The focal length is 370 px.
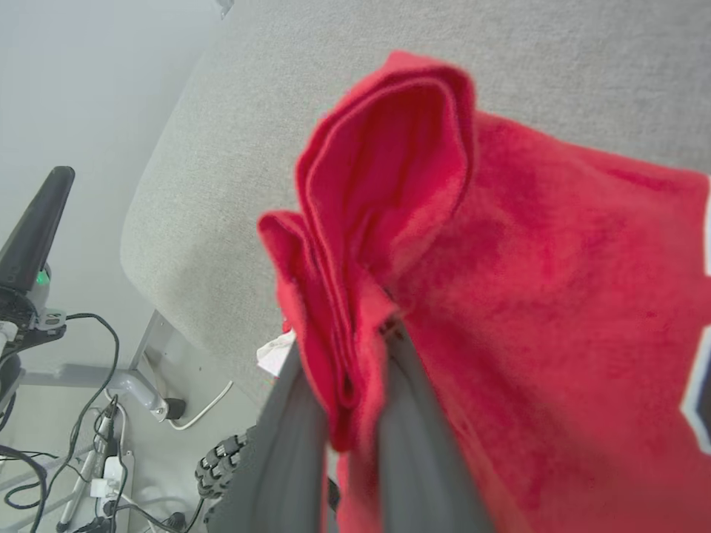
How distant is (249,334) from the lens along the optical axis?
29.0cm

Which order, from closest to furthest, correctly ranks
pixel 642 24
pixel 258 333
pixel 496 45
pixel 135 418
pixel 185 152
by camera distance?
pixel 642 24 < pixel 496 45 < pixel 258 333 < pixel 185 152 < pixel 135 418

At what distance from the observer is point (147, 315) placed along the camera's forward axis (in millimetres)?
949

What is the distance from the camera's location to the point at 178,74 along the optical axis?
0.806 m

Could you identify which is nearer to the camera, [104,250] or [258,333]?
[258,333]

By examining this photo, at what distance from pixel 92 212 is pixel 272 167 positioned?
704 mm

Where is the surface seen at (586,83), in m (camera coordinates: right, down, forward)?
(0.117, -0.093, 0.180)

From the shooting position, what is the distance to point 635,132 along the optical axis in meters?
0.161

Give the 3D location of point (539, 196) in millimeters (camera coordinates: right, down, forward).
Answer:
(79, -30, 157)

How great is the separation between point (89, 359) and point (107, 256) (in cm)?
28.2

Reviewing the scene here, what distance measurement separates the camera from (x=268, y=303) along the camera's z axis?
28.3 centimetres

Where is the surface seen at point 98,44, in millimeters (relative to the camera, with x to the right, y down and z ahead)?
(-530, -459, 710)

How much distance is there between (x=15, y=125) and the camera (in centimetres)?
66.0

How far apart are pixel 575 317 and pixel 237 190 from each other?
292mm

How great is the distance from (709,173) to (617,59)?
0.245 ft

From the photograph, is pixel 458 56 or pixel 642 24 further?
pixel 458 56

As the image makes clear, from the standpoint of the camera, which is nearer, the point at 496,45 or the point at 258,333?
the point at 496,45

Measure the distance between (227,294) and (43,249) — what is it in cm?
13.3

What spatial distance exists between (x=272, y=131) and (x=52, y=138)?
671mm

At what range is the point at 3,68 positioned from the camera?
623 millimetres

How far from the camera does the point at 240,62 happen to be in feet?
1.387

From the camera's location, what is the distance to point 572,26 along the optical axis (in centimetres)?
19.4

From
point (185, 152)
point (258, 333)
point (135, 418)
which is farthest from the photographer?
point (135, 418)
